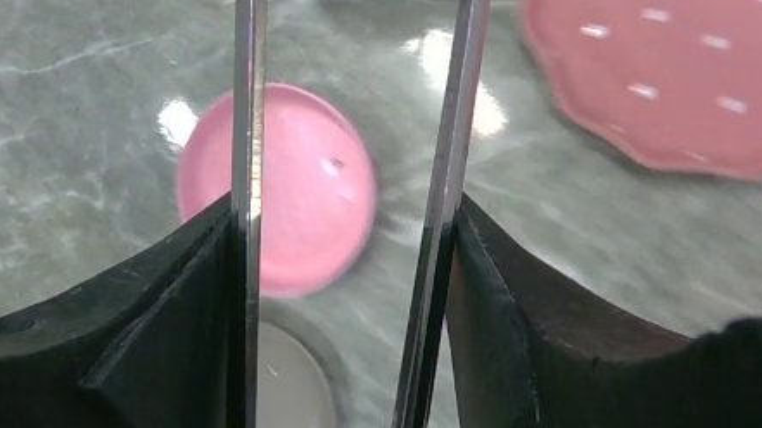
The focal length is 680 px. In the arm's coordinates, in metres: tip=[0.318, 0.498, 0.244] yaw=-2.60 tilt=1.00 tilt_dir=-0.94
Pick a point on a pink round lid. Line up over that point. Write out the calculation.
Pink round lid: at (317, 175)
Going straight down, the gripper lands at: (421, 202)
Offset right in the picture ~ -0.056 m
Offset up in the picture ~ 0.015 m
Picture right, in the arm's axes = (cos(yaw), sin(yaw)) = (cos(-2.60), sin(-2.60)) = (-0.857, -0.516)
Picture up, in the arm's axes = (-sin(yaw), cos(yaw)) = (0.516, -0.857)
Move = offset right * picture right + offset up * picture up = -0.056 * (-0.857, -0.516) + 0.015 * (0.516, -0.857) = (0.056, 0.016) m
Target = tip + move = (0.318, 0.498) + (0.056, 0.016) = (0.374, 0.514) m
Length of the move = sqrt(0.056**2 + 0.016**2) = 0.058 m
Lined up before moving (within 0.02 m)? 0.058 >= 0.02, so no
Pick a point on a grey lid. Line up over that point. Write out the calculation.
Grey lid: at (298, 421)
Going straight down, the gripper lands at: (421, 202)
Offset right in the picture ~ -0.068 m
Offset up in the picture ~ -0.120 m
Picture right, in the arm's axes = (cos(yaw), sin(yaw)) = (cos(-2.60), sin(-2.60)) = (-0.857, -0.516)
Picture up, in the arm's axes = (-sin(yaw), cos(yaw)) = (0.516, -0.857)
Move = offset right * picture right + offset up * picture up = -0.068 * (-0.857, -0.516) + (-0.120) * (0.516, -0.857) = (-0.004, 0.138) m
Target = tip + move = (0.318, 0.498) + (-0.004, 0.138) = (0.314, 0.636) m
Length of the move = sqrt((-0.004)**2 + 0.138**2) = 0.138 m
Lined up before moving (within 0.02 m)? 0.138 >= 0.02, so no
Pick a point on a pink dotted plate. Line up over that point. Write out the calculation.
Pink dotted plate: at (712, 12)
Going straight down, the gripper lands at: (421, 202)
Offset right in the picture ~ 0.155 m
Offset up in the picture ~ 0.099 m
Picture right, in the arm's axes = (cos(yaw), sin(yaw)) = (cos(-2.60), sin(-2.60)) = (-0.857, -0.516)
Picture up, in the arm's axes = (-sin(yaw), cos(yaw)) = (0.516, -0.857)
Move = offset right * picture right + offset up * picture up = 0.155 * (-0.857, -0.516) + 0.099 * (0.516, -0.857) = (-0.082, -0.165) m
Target = tip + move = (0.318, 0.498) + (-0.082, -0.165) = (0.236, 0.333) m
Length of the move = sqrt((-0.082)**2 + (-0.165)**2) = 0.184 m
Lined up before moving (within 0.02 m)? 0.184 >= 0.02, so no
